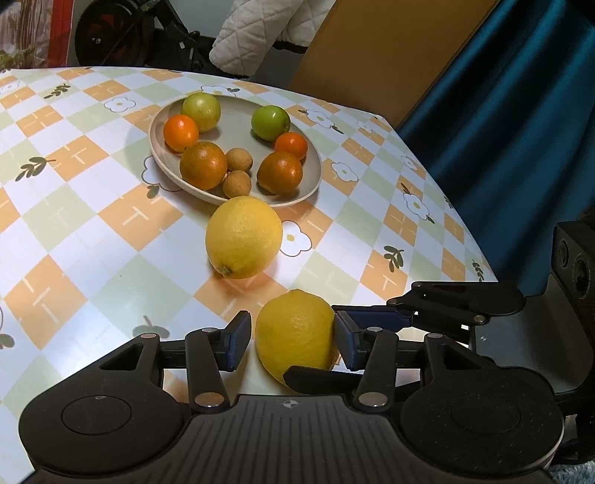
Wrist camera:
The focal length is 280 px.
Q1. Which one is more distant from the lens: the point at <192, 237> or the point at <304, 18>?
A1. The point at <304, 18> is more distant.

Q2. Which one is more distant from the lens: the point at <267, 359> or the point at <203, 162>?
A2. The point at <203, 162> is more distant.

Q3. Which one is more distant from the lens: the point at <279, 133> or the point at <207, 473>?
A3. The point at <279, 133> is more distant.

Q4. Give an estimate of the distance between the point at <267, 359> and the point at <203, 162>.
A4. Estimated: 16.6 centimeters.

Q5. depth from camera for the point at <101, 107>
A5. Looks like 25.8 centimeters.

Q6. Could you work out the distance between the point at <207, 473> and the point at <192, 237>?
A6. Straight line: 20.6 centimeters.

